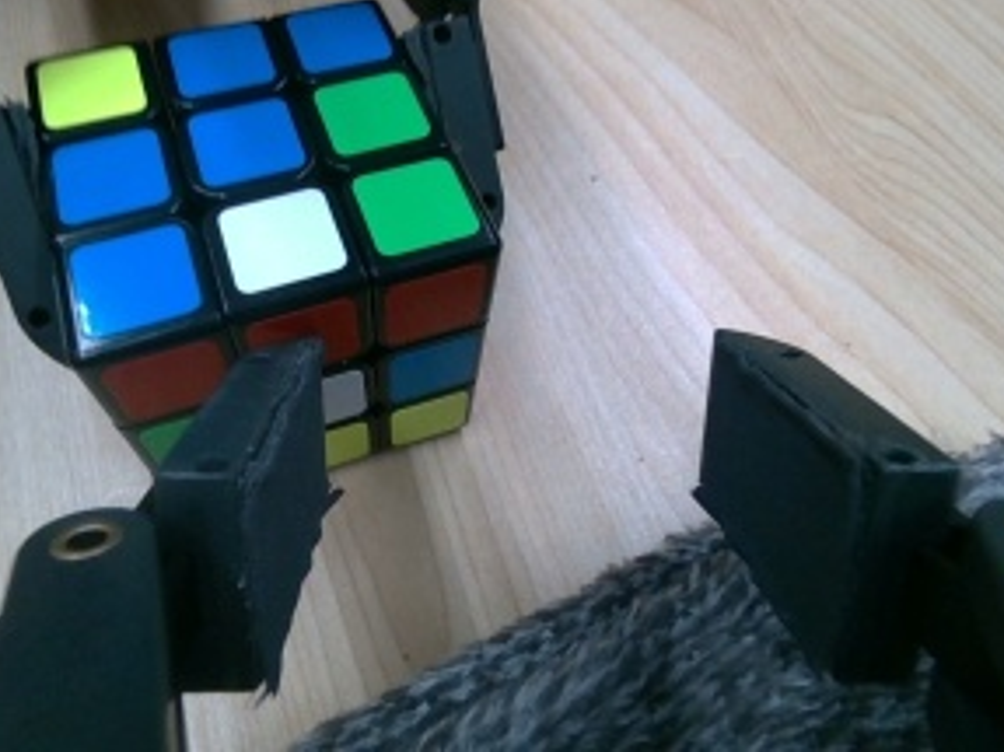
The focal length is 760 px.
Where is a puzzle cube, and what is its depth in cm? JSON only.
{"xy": [267, 218], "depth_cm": 8.6}
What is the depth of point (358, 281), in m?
0.08
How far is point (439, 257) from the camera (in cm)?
8.6
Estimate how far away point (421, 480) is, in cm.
14.4
